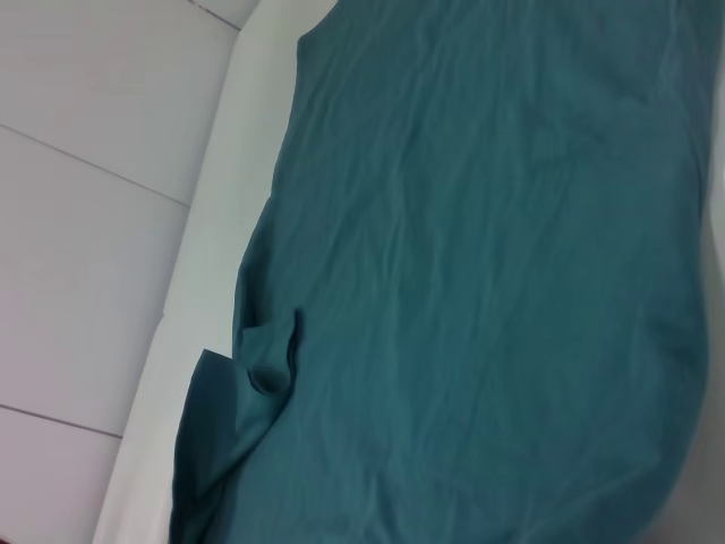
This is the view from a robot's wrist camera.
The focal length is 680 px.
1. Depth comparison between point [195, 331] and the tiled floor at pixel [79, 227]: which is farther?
tiled floor at pixel [79, 227]
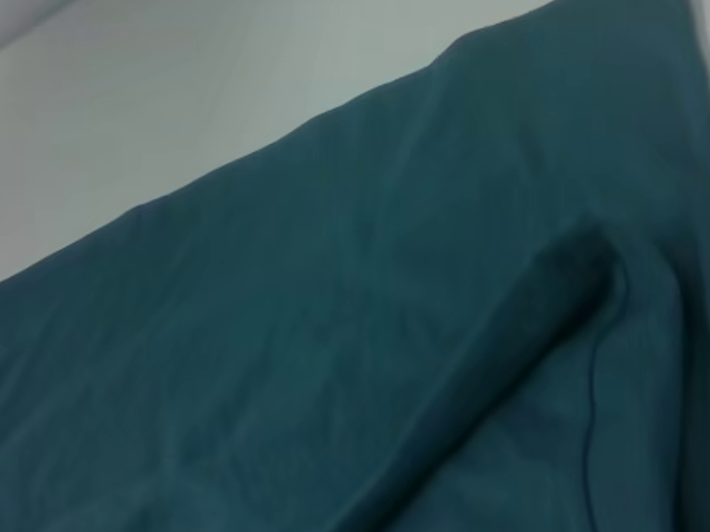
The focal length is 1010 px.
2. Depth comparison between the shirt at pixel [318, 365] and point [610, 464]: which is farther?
shirt at pixel [318, 365]
